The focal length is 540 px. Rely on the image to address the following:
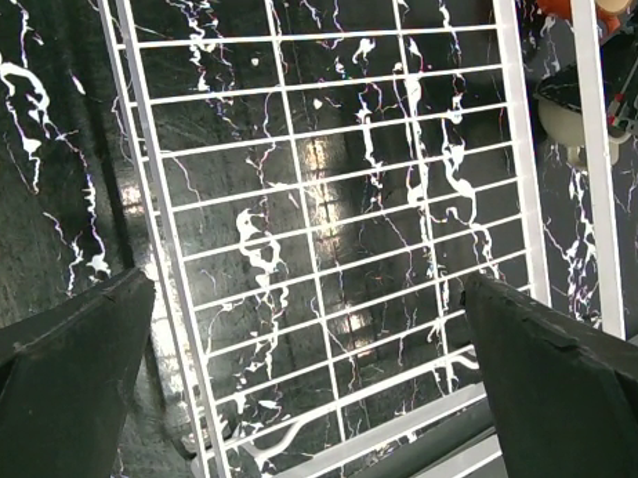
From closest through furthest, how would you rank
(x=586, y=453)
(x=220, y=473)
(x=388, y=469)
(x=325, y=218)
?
(x=586, y=453) → (x=220, y=473) → (x=325, y=218) → (x=388, y=469)

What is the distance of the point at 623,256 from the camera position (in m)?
0.521

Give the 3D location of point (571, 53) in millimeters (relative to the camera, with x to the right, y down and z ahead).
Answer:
(220, -163, 461)

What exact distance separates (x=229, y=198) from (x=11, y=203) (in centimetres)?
11.0

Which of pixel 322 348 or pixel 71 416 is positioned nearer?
pixel 71 416

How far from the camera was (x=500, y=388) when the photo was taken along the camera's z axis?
125mm

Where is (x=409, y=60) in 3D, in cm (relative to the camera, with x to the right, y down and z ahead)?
(6.5, -12.8, 37.9)

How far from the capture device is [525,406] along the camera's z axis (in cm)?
11.1

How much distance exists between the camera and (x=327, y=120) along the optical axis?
35.2 cm

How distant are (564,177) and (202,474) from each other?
0.374m

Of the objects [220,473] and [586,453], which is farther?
[220,473]

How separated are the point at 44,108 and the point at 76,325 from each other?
0.214 m

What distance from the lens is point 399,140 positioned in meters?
0.381

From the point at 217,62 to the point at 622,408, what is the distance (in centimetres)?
28.8

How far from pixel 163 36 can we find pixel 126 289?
0.217m

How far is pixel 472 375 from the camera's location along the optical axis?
0.435 m

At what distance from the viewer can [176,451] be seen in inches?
12.72

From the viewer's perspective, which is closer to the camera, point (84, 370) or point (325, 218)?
point (84, 370)

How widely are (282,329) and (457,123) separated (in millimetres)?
209

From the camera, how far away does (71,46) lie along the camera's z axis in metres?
0.275

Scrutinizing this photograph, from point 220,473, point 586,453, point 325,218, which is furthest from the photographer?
point 325,218

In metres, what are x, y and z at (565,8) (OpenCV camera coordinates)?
(0.199, -0.186, 0.423)

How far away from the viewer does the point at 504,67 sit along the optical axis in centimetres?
36.2
